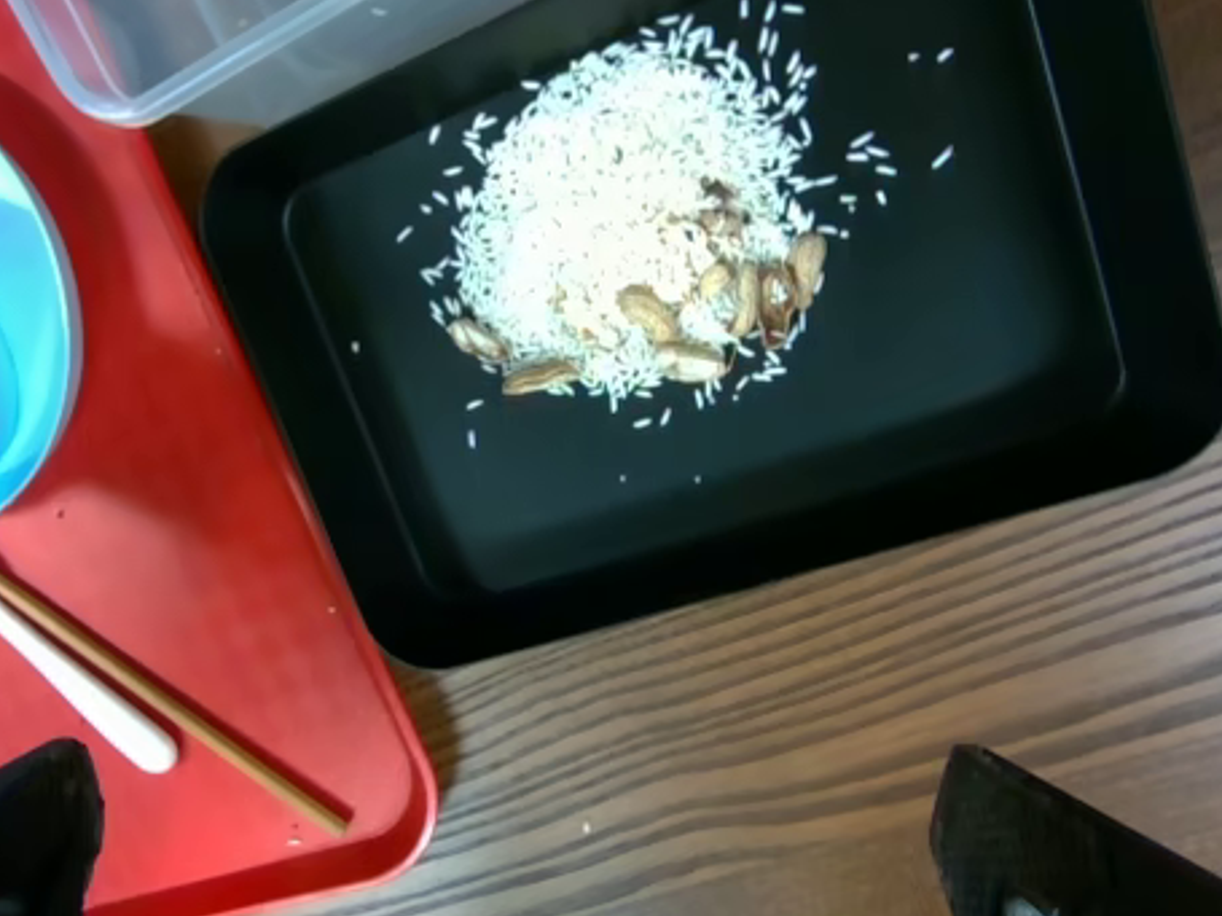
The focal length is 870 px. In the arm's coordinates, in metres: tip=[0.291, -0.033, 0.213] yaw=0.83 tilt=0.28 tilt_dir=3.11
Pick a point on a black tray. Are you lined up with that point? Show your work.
Black tray: at (1011, 382)
Spot straight below the gripper: (631, 432)
Error right in the picture ≈ 0.121 m
Error up in the picture ≈ 0.021 m
Picture right, in the arm's axes = (cos(yaw), sin(yaw)) = (cos(0.83), sin(0.83)) = (0.675, 0.738)
Picture up, in the arm's axes = (-sin(yaw), cos(yaw)) = (-0.738, 0.675)
Move = error right × picture right + error up × picture up = 0.121 × (0.675, 0.738) + 0.021 × (-0.738, 0.675) = (0.066, 0.103) m
New position = tip + move = (0.291, -0.033) + (0.066, 0.103) = (0.357, 0.070) m
Length of the move = √(0.066² + 0.103²) = 0.122 m
Lined up (within 0.02 m)? 0.122 ≥ 0.02, so no
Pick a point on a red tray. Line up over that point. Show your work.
Red tray: at (162, 533)
Spot straight below the gripper: (631, 432)
Error right in the picture ≈ -0.189 m
Error up in the picture ≈ -0.051 m
Picture right, in the arm's axes = (cos(yaw), sin(yaw)) = (cos(0.83), sin(0.83)) = (0.675, 0.738)
Picture up, in the arm's axes = (-sin(yaw), cos(yaw)) = (-0.738, 0.675)
Move = error right × picture right + error up × picture up = -0.189 × (0.675, 0.738) + (-0.051) × (-0.738, 0.675) = (-0.090, -0.174) m
New position = tip + move = (0.291, -0.033) + (-0.090, -0.174) = (0.201, -0.207) m
Length of the move = √((-0.090)² + (-0.174)²) = 0.196 m
Lined up before moving (within 0.02 m)? 0.196 ≥ 0.02, so no
